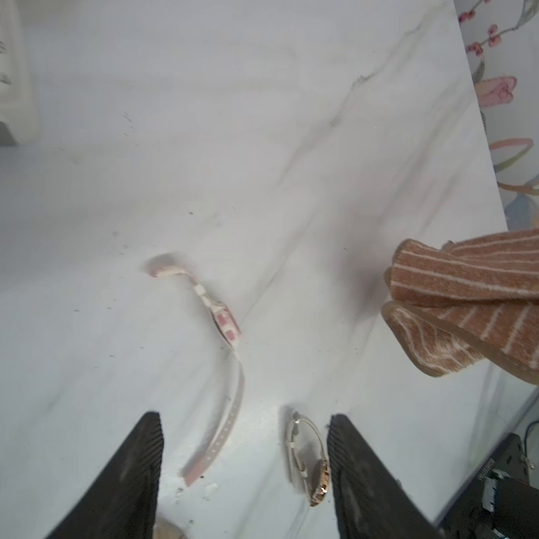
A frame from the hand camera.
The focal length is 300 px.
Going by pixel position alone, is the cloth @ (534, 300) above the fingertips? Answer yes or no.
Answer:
Yes.
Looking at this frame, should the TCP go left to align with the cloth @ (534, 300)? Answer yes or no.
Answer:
No.
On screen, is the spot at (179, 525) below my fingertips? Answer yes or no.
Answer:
Yes.
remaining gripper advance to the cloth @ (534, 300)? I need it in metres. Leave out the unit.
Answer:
0.096
